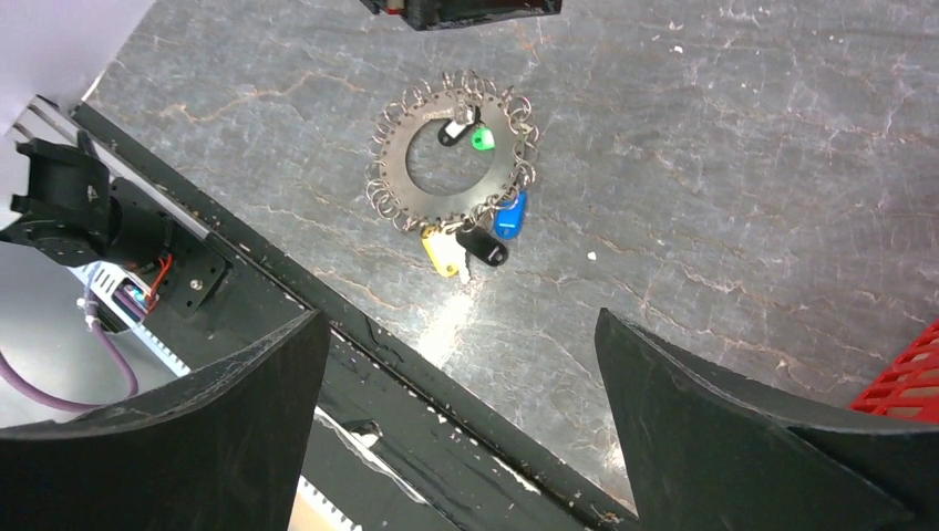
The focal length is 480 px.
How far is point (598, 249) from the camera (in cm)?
39.5
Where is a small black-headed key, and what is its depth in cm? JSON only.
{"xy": [452, 133], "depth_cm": 45.1}
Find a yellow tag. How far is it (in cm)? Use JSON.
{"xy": [441, 252], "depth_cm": 42.7}
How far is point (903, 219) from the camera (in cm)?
34.7
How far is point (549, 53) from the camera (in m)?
0.449
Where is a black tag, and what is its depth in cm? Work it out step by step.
Location: (482, 247)
Edge pixels: (464, 231), (504, 262)
Size in pixels = √((504 − 464)² + (262 − 231)²) = 51 px
Physical size ≈ 4.5 cm
Distance from the camera = focal length × physical size / size in pixels = 480 × 4.5 / 51 = 42.4 cm
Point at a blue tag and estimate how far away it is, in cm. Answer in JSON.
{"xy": [511, 216], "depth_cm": 41.4}
